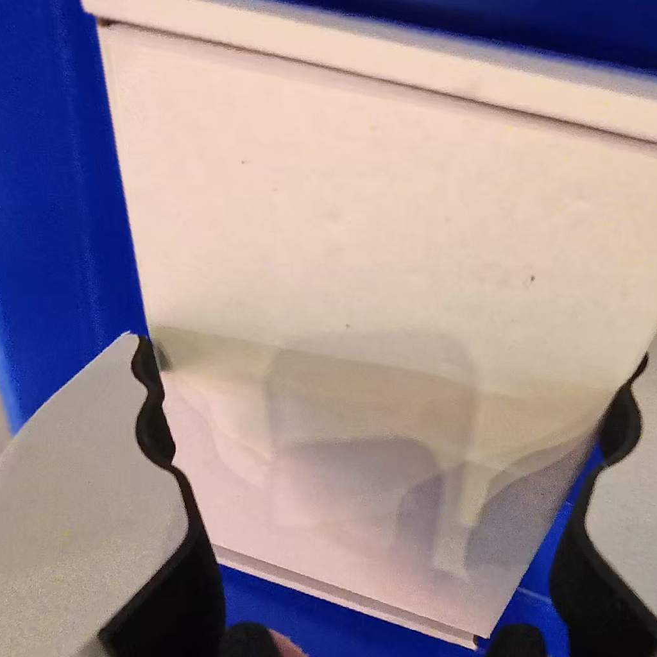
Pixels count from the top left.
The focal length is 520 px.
1. How distant is pixel x=602, y=230 from the closed white mailer box located at x=410, y=250? A rough figure will do.
3 cm
2. Please tell me the depth of the closed white mailer box located at x=410, y=250 as seen from the camera. A rough figure will do.
9 cm
3. depth of pixel x=600, y=349
A rough figure will do.
9 cm
4. In this photo, does pixel x=602, y=230 lie less than 10 cm from the point the shot was taken from?
yep
5. Estimate the camera's range to pixel x=308, y=2. A rough figure will do.
16 cm
6. What distance is pixel x=368, y=29 from the camera at? A rough figure will do.
8 cm
